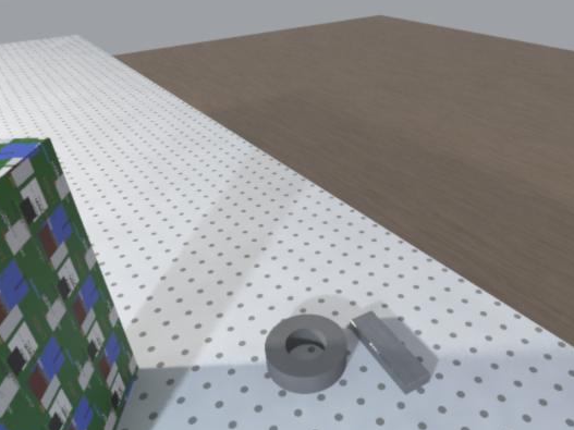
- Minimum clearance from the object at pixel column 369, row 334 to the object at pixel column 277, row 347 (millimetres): 15
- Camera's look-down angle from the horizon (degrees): 32
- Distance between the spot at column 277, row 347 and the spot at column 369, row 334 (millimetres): 75
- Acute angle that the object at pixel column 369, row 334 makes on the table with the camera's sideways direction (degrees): 65
